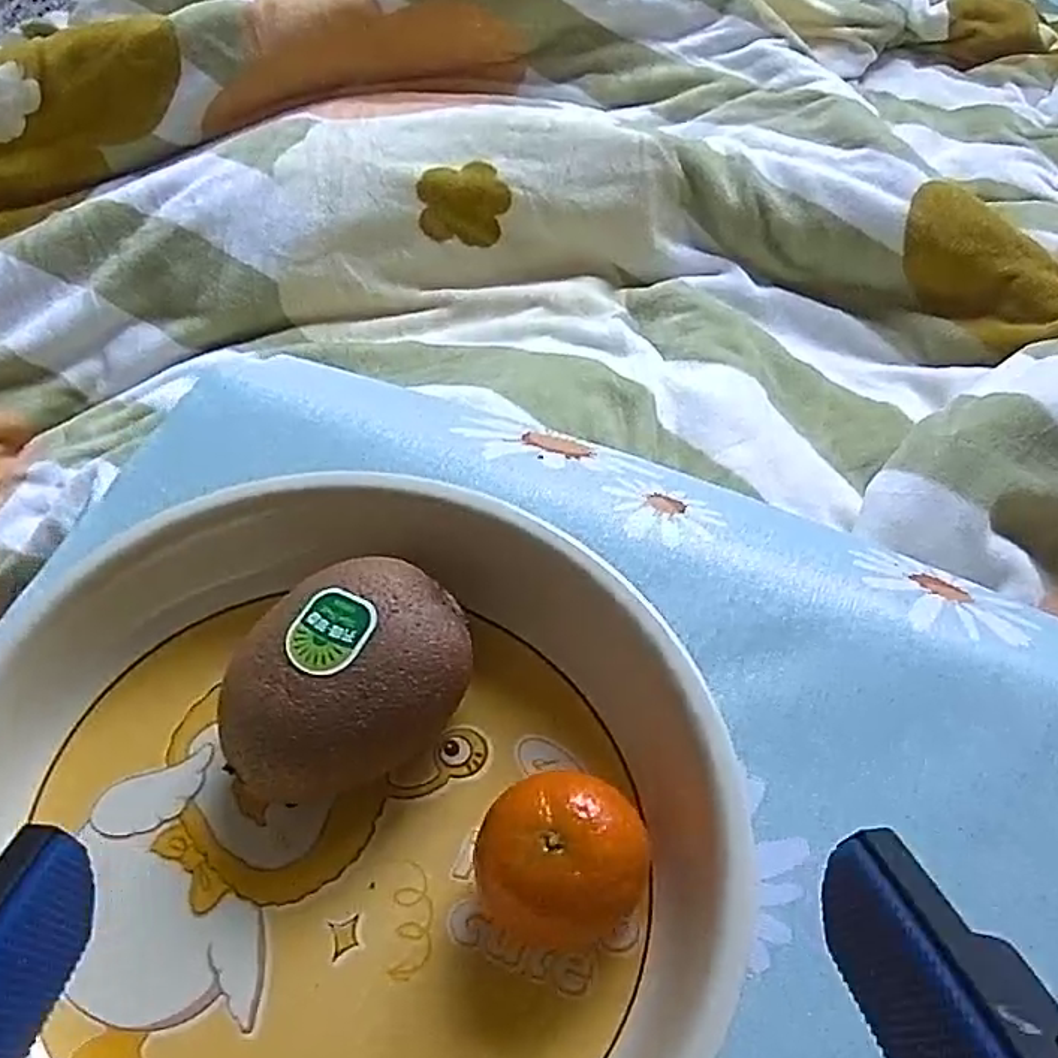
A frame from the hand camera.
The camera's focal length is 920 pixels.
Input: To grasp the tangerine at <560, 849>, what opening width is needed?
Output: About 3.5 cm.
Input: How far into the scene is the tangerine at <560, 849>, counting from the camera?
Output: About 17.5 cm.
